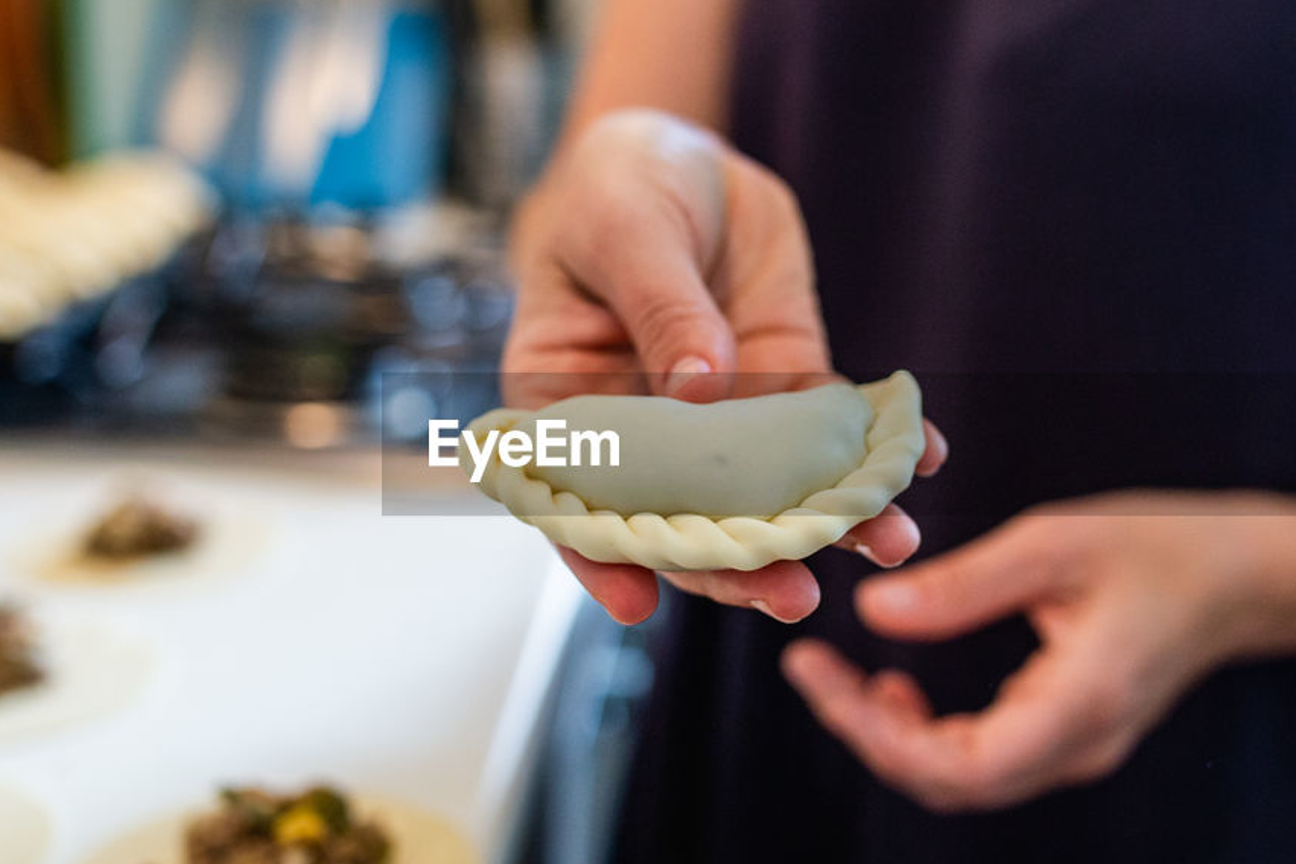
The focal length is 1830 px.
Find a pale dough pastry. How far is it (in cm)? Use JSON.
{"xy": [715, 473], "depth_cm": 50.4}
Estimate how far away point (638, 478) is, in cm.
50.3
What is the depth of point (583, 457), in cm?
50.0
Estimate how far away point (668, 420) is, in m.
0.495
